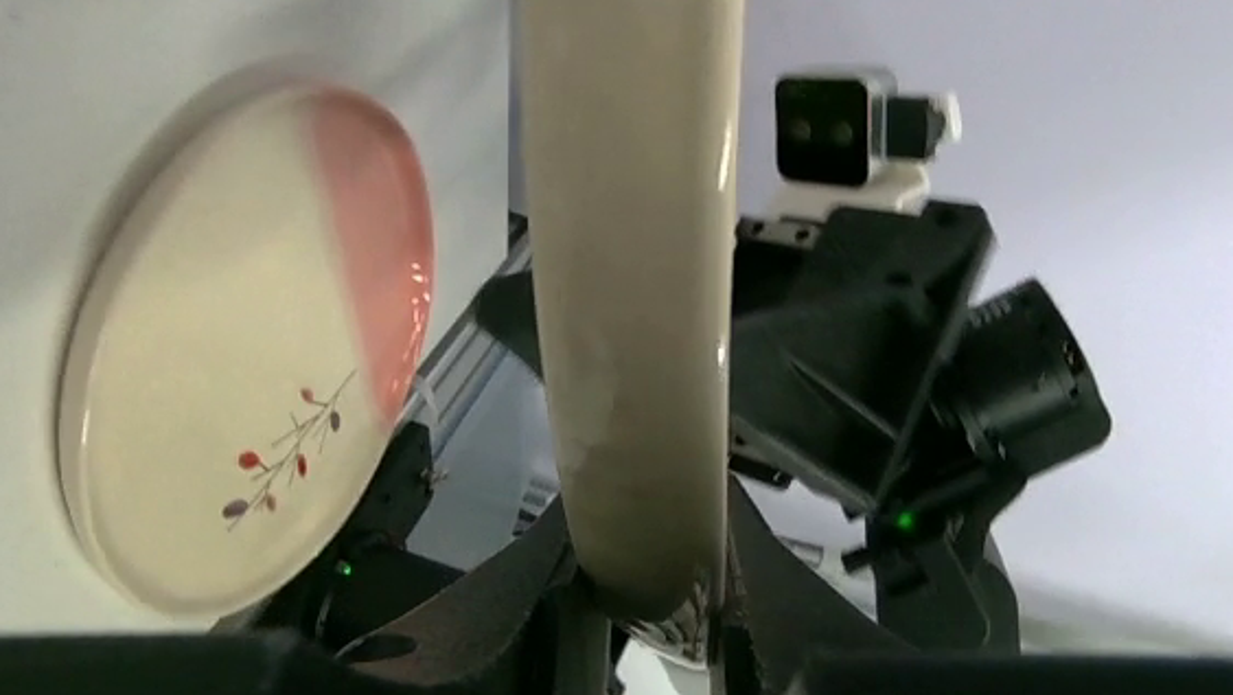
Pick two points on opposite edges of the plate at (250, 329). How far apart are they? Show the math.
Real size ≈ 19.6 cm
Opposite edges: (129, 595), (362, 97)
Size in pixels = √((362 − 129)² + (595 − 97)²) = 550 px
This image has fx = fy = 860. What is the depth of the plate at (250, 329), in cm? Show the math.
Distance from the camera = focal length × real size / size in pixels = 860 × 19.6 / 550 = 30.6 cm
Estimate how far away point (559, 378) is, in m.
0.084
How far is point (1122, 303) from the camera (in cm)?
54.6
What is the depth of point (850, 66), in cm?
49.0
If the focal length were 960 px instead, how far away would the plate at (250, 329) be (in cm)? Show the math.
Distance from the camera = focal length × real size / size in pixels = 960 × 19.6 / 550 = 34.2 cm
